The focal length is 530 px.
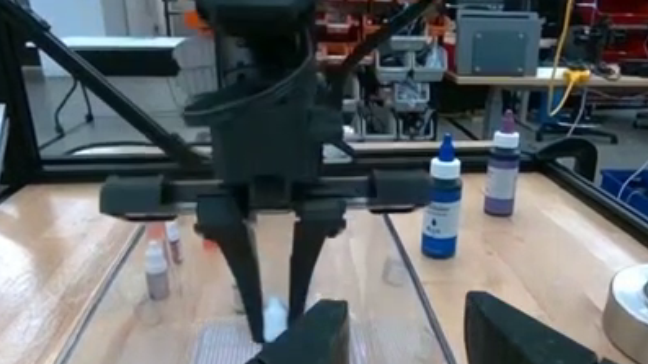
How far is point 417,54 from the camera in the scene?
221.8cm

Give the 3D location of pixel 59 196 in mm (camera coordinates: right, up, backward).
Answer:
(-327, -20, -676)

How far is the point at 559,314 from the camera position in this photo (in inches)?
15.86

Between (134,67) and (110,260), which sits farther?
(134,67)

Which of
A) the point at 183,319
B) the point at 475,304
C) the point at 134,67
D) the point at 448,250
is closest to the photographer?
the point at 475,304

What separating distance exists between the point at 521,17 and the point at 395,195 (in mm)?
2143

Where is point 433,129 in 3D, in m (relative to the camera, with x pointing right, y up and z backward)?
(0.495, 0.232, -2.371)

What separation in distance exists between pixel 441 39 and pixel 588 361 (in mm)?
2413

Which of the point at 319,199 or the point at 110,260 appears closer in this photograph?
the point at 319,199

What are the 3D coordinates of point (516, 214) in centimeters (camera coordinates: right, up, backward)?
(22.5, -3.8, -60.1)

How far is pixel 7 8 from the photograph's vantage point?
0.648 metres

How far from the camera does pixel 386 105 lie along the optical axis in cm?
234.0

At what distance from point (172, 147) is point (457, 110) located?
6.927 ft

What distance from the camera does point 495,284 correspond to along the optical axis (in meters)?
0.450

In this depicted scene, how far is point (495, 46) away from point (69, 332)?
213.6cm

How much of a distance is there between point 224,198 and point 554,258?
352mm

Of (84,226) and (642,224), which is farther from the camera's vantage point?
(84,226)

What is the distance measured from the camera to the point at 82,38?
4776mm

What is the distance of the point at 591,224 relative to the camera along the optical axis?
1.873 feet

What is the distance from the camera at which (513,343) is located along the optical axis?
0.253 ft

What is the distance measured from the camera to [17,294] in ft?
1.471

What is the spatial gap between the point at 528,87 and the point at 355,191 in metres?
2.149

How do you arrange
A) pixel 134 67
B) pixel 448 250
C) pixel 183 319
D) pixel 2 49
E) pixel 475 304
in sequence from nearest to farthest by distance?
pixel 475 304
pixel 183 319
pixel 448 250
pixel 2 49
pixel 134 67
